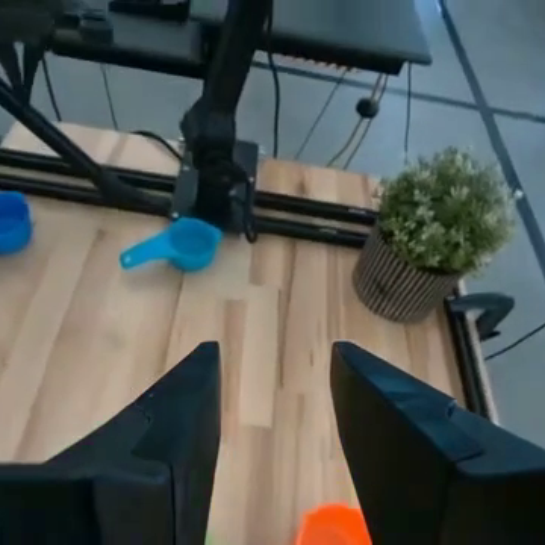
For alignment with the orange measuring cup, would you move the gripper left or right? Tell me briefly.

From what I can see, right.

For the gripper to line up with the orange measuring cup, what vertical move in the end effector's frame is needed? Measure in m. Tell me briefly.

Just 0.327 metres down.

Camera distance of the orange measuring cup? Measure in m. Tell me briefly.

The camera is 0.472 metres from the orange measuring cup.

